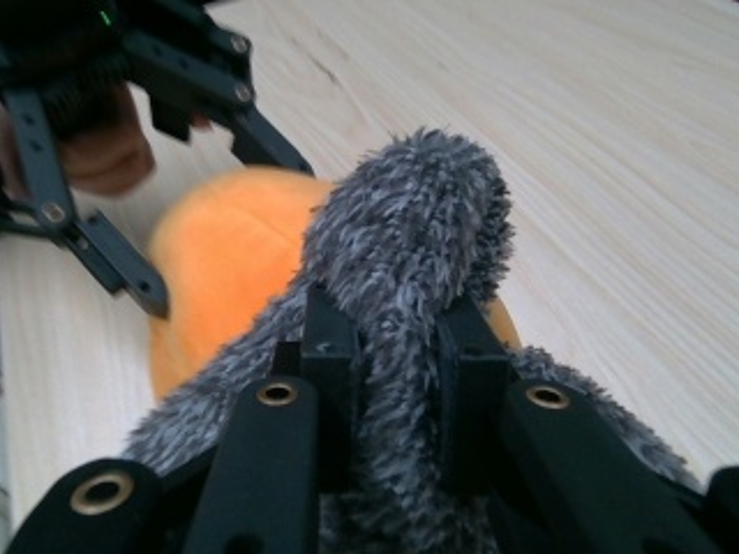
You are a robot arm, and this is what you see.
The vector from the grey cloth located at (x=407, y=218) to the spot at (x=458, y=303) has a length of 0.7 inches.
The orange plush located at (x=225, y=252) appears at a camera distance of 5.2 inches.
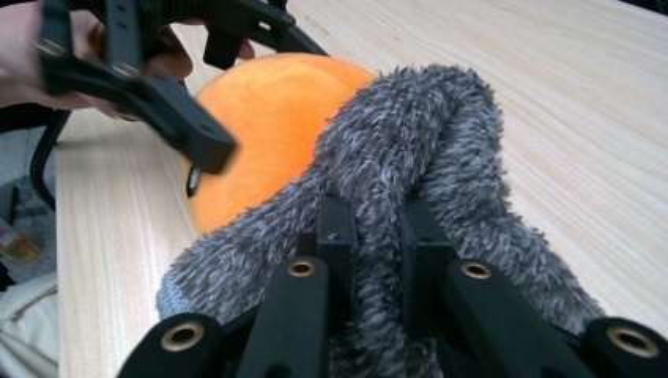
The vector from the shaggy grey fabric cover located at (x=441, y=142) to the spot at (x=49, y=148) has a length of 13.2 inches.
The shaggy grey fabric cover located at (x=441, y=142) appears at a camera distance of 3.7 inches.
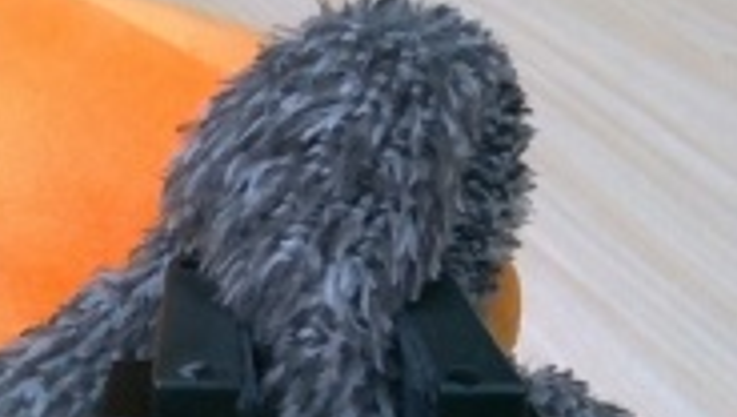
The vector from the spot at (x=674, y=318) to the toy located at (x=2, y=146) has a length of 7.9 inches.
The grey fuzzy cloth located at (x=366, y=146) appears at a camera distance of 3.5 inches.
